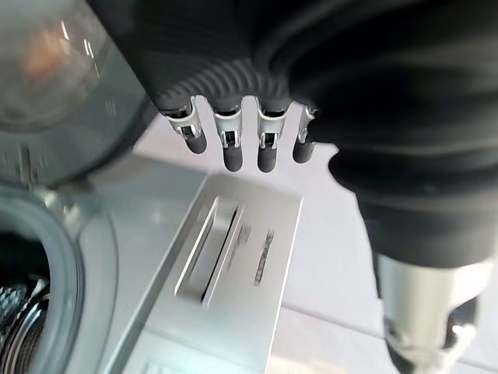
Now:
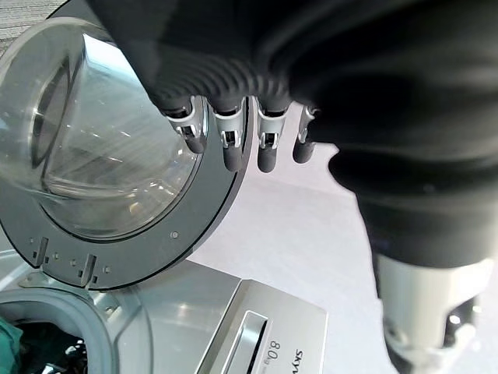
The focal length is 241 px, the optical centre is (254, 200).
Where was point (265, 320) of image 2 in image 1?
[236, 208]
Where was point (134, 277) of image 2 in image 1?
[81, 172]
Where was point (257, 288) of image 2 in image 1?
[226, 180]
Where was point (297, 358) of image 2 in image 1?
[269, 237]
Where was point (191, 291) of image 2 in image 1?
[154, 186]
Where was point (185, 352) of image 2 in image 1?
[152, 242]
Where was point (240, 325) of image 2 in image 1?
[209, 214]
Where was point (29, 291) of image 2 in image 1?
out of view
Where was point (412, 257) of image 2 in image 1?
on the gripper
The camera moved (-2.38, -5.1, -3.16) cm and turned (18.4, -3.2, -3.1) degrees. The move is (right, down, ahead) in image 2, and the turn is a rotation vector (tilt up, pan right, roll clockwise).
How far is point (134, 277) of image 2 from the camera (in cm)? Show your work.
In image 1: (81, 172)
Lens distortion: small
With the camera's turn undone = (81, 172) rotated by (-18.4, 3.2, 3.1) degrees = (99, 241)
Shift in y = 241 - 277 = -36 px
Pixels from centre = 241 - 200 = 41 px
Depth = (focal length * move down - pixels from centre * move ahead) / shift = (241 * (-5.1) - 41 * (-3.16)) / (-36) = (-1229.1 - (-129.56)) / (-36) = -1099.54 / (-36) = 30.5 cm
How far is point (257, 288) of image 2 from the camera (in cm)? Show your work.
In image 1: (226, 180)
Lens distortion: small
With the camera's turn undone = (226, 180) rotated by (-18.4, 3.2, 3.1) degrees = (238, 257)
Shift in y = 257 - 288 = -31 px
Pixels from centre = 257 - 200 = 57 px
Depth = (focal length * move down - pixels from centre * move ahead) / shift = (241 * (-5.1) - 57 * (-3.16)) / (-31) = (-1229.1 - (-180.12)) / (-31) = -1048.98 / (-31) = 33.8 cm
